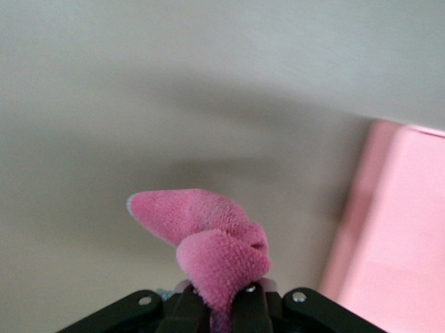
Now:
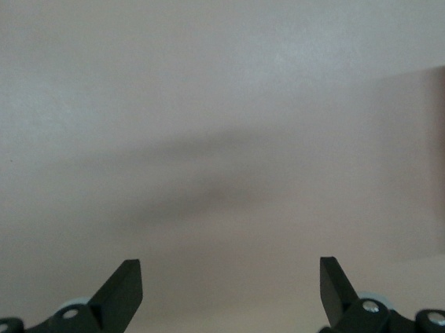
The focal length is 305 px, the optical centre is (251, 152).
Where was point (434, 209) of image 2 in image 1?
[294, 282]
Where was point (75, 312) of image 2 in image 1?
on the gripper
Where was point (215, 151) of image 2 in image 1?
[52, 107]
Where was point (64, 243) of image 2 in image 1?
out of view
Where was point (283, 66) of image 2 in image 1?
[167, 33]
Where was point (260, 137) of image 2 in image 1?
[112, 112]
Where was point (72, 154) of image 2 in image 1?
out of view
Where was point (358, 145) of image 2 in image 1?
[229, 172]
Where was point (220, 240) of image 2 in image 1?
[33, 213]
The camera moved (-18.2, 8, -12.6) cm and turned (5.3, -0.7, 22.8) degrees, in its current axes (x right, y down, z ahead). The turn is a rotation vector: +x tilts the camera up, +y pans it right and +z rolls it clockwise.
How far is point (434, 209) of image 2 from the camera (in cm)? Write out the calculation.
Match in image 1: (294, 282)
Lens distortion: small
With the camera's turn undone = (294, 282) rotated by (-5.3, 0.7, -22.8) degrees = (354, 287)
Parallax in x = 354 - 434 = -80 px
Pixels from centre = 354 - 251 = 103 px
Depth = (focal length · move right - pixels from centre · move ahead) / parallax = (305 · (-18.2) - 103 · (-12.6)) / (-80) = (-5551 - (-1297.8)) / (-80) = -4253.2 / (-80) = 53.2 cm
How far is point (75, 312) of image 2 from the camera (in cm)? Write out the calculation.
Match in image 1: it moves with the camera, so can't triangulate
Estimated depth ≈ 10.5 cm
